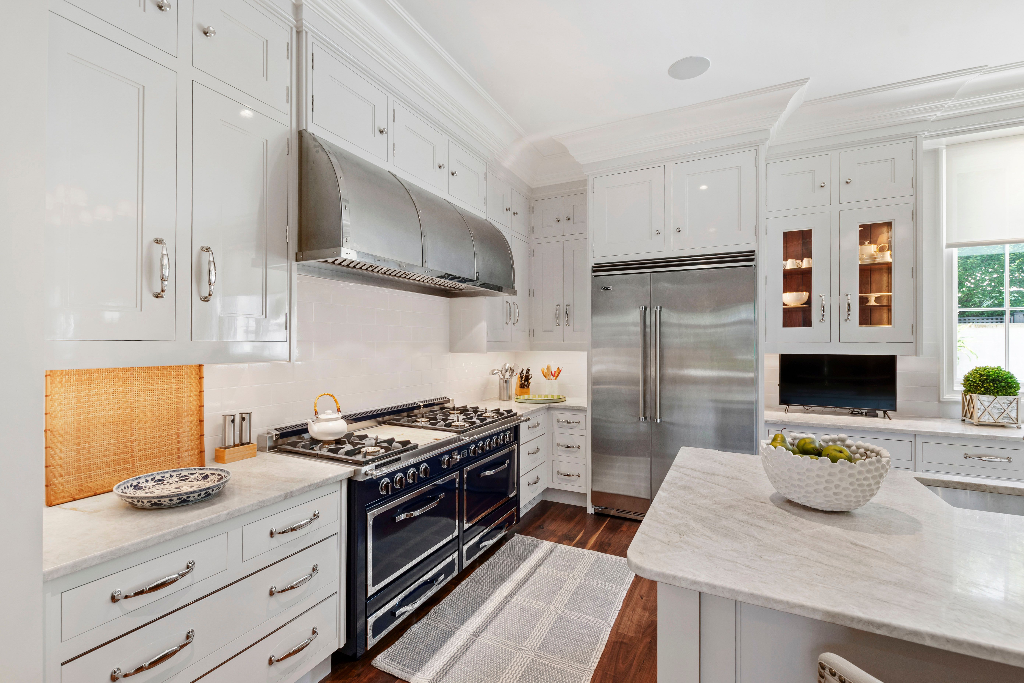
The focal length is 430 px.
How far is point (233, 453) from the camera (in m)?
1.929
